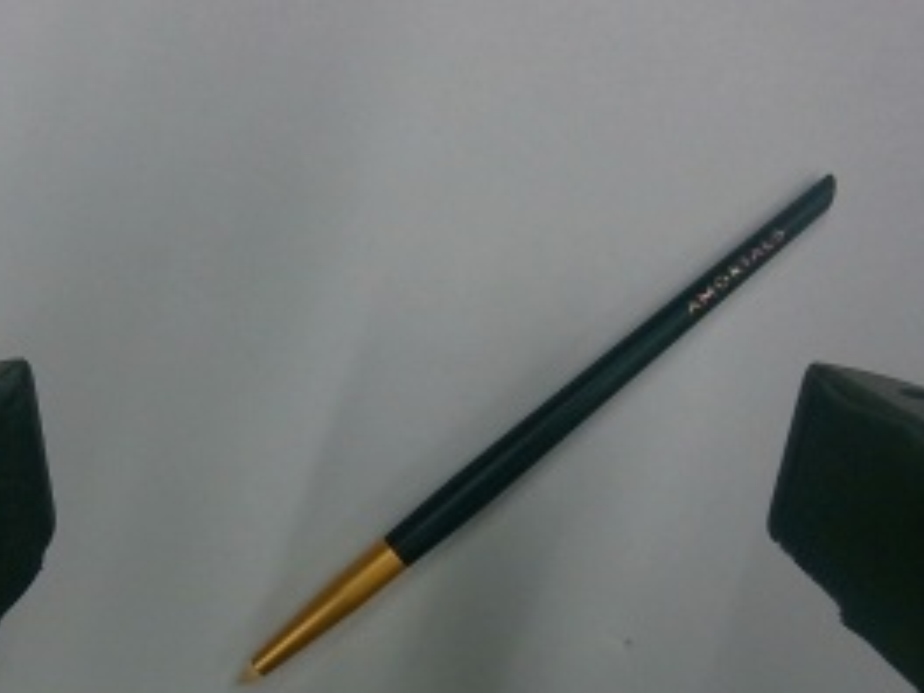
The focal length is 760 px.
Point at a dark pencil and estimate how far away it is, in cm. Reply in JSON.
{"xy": [544, 428], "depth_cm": 14.3}
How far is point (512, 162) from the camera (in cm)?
14.9
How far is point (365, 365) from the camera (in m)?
0.150
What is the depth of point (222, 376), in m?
0.152
